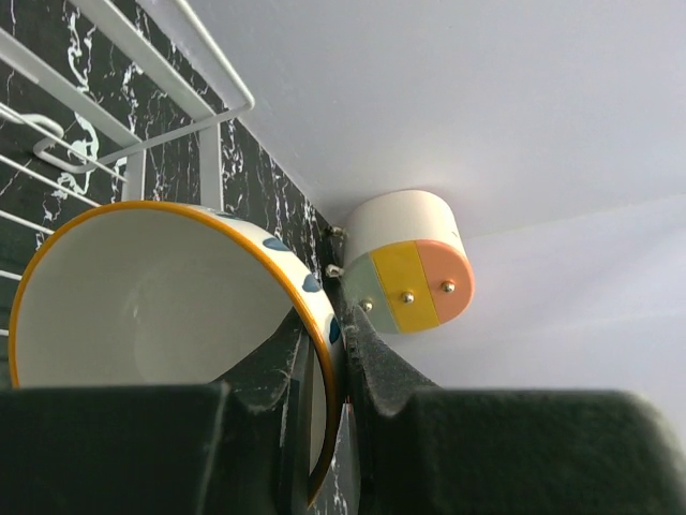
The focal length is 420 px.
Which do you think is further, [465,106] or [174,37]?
[465,106]

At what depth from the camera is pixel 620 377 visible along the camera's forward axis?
78.9cm

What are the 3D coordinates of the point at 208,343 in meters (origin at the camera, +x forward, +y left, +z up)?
(0.156, 0.047, -0.031)

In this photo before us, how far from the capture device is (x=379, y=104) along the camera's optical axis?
1.952 feet

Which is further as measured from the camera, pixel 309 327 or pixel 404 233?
pixel 404 233

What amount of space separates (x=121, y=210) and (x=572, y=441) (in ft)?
0.410

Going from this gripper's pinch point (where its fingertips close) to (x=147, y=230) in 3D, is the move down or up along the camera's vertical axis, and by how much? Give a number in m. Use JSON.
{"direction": "up", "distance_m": 0.028}

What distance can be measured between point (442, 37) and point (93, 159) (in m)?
0.415

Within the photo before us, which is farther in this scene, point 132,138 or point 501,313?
point 501,313

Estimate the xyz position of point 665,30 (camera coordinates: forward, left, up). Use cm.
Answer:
(52.4, -41.6, 28.9)

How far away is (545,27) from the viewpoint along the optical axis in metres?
0.506

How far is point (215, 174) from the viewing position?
0.814 feet

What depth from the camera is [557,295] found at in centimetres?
88.2

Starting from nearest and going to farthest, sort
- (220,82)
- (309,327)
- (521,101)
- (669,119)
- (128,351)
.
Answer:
(309,327) < (128,351) < (220,82) < (521,101) < (669,119)

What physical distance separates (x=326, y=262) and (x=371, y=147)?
237 mm

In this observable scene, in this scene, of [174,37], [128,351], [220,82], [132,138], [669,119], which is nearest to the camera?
[128,351]

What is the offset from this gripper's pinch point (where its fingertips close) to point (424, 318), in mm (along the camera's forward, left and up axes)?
(652, -173, -91)

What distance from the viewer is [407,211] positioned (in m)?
0.761

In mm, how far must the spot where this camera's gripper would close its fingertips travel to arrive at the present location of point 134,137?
194

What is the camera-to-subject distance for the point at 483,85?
0.584 meters

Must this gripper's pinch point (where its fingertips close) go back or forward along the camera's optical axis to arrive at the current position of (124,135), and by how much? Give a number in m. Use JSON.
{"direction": "forward", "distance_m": 0.110}

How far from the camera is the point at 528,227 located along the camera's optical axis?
3.142ft

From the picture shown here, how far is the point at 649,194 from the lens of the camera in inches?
34.56

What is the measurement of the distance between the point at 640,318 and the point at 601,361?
114mm

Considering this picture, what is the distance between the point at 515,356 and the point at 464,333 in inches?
4.34

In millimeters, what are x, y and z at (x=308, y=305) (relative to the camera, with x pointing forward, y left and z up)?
(112, 7, -12)

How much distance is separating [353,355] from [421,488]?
6.0 centimetres
